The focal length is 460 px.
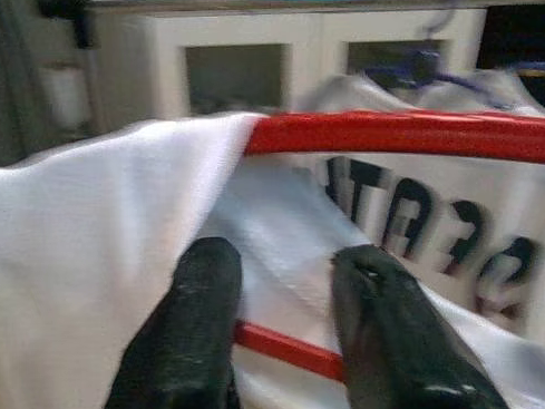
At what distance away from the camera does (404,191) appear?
0.54 m

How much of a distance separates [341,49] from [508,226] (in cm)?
59.0

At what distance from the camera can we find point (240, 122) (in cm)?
10.9

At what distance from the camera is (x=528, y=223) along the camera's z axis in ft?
1.54

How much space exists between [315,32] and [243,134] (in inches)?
35.25

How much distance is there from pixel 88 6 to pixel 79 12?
12 mm

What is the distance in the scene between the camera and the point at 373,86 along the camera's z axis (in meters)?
0.52

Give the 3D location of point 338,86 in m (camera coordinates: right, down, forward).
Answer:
(0.078, -0.139, 0.542)

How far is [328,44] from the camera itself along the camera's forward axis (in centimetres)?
94.4

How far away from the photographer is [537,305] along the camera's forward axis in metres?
0.46

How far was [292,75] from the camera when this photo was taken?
37.70 inches

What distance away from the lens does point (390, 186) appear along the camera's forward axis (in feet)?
1.79

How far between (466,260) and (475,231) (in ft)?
0.12

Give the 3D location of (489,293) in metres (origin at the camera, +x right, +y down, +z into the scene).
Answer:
(0.241, 0.099, 0.502)

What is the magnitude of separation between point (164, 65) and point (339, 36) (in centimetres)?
36.4

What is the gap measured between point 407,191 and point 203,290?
49.4 centimetres

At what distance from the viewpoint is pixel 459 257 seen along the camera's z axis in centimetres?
51.8

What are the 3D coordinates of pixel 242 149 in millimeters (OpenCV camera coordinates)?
(-7, -13, 109)
